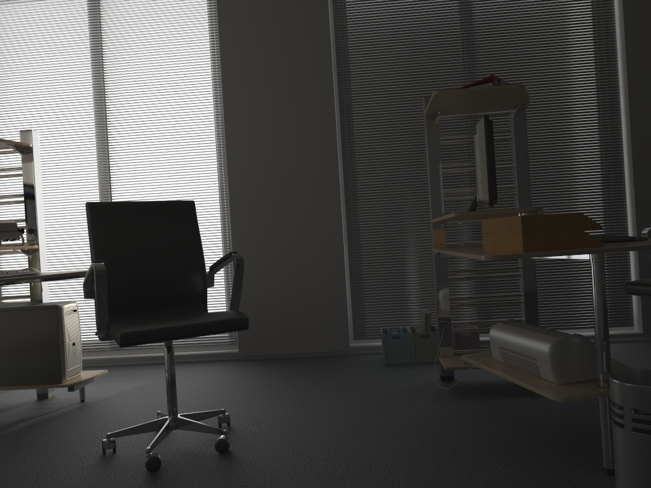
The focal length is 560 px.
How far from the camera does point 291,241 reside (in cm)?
402

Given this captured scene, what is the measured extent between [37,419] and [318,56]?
286 cm

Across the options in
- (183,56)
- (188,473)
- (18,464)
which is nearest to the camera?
(188,473)

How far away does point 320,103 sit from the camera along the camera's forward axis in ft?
13.1

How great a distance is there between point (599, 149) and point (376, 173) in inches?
61.3

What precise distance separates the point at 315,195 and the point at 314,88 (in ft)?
2.48

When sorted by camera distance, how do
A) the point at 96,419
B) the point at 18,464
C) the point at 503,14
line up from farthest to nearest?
the point at 503,14
the point at 96,419
the point at 18,464

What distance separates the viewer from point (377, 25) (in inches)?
159

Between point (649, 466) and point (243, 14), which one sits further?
point (243, 14)

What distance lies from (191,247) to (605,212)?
9.48 ft

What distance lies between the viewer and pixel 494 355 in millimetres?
2259

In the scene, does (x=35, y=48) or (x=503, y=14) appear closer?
(x=503, y=14)

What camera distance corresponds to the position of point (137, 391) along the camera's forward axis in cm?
332

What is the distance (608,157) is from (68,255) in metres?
3.95

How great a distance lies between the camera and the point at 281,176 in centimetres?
402

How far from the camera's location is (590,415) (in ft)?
7.85

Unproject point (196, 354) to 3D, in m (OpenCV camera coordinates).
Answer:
(-0.93, 0.80, 4.08)

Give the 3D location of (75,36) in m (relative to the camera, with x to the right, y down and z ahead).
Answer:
(-1.92, -1.59, 4.32)

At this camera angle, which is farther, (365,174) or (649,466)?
(365,174)

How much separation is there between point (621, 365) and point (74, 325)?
2.70m

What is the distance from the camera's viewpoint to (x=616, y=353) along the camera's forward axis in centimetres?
351

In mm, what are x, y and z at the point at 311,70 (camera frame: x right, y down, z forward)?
(-97, -1234, 4001)

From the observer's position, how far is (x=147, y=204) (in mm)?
2596
